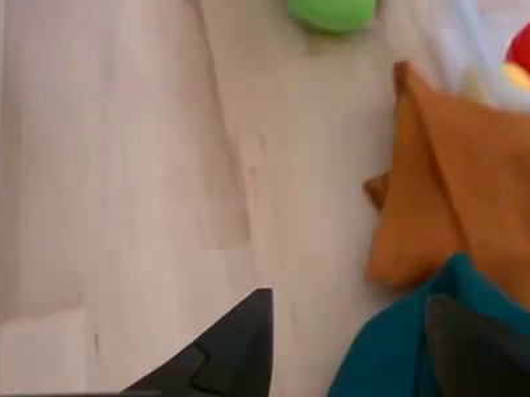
> Measure how far the dark green cloth @ (395, 380) sits above or below the gripper's centerline in the wrist view. I need it in metres. Use a full sentence.
In gripper coordinates, the vertical delta from the gripper's pointing axis to the dark green cloth @ (395, 380) is 0.072 meters down.
> Need the left-right offset of the dark green cloth @ (395, 380) wrt the fingertips. I need it in metres. Use a full sentence.
I need to move sideways to line up with the dark green cloth @ (395, 380), and the move is 0.030 meters right.
> remaining fingertip advance to the dark green cloth @ (395, 380) (metres)? Use a full sentence.
Moving straight along its axis, the tool tip reaches the level of the dark green cloth @ (395, 380) after 0.062 meters.
